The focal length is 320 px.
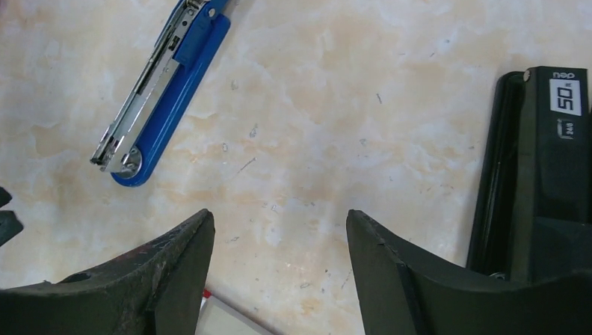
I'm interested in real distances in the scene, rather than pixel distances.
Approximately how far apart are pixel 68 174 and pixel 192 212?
0.121 m

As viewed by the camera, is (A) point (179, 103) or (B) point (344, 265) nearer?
(B) point (344, 265)

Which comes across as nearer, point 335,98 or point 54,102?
point 335,98

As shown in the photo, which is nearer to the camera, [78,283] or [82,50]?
[78,283]

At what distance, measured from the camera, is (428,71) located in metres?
0.214

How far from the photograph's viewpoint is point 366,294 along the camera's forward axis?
0.376 ft

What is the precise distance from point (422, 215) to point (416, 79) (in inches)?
3.54

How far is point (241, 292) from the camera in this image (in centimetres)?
23.6

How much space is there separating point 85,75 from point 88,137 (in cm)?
5.2

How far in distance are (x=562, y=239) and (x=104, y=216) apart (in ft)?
0.993

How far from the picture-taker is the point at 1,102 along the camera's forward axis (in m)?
0.287

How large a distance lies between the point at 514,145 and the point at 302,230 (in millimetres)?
142

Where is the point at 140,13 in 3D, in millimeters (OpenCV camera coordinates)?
(-127, -125, 260)

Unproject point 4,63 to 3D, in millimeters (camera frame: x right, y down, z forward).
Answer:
(-264, -94, 287)

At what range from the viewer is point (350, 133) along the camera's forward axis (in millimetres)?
223

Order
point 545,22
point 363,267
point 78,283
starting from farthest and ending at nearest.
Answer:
point 545,22
point 363,267
point 78,283

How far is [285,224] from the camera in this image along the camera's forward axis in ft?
0.757

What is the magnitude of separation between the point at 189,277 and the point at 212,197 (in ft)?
0.453

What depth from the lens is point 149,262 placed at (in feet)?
0.272

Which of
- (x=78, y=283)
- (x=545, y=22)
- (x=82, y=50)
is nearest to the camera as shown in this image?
(x=78, y=283)

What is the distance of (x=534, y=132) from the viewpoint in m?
0.165

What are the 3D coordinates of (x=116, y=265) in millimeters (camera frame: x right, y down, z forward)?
(-46, 25, 82)

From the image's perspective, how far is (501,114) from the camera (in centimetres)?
19.7
